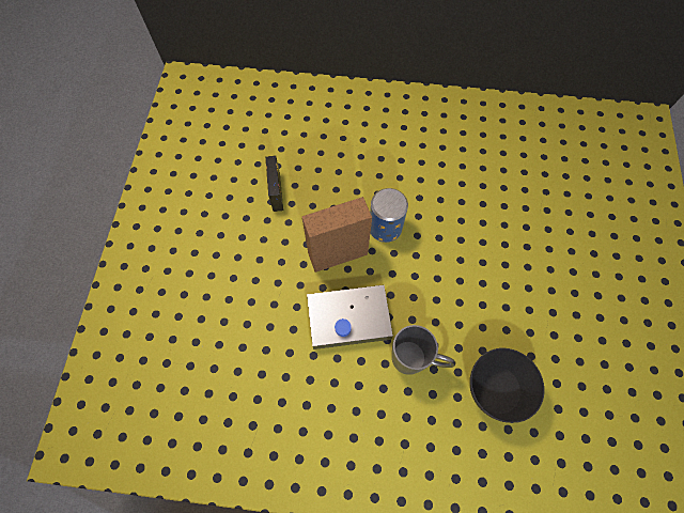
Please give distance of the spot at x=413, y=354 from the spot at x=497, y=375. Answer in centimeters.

16.6 cm

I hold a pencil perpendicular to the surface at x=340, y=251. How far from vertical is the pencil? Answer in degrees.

90 degrees

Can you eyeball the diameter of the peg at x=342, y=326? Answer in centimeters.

3.2 cm

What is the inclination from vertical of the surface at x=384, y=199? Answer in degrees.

90 degrees

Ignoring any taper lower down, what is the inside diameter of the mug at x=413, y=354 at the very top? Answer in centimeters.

7.3 cm

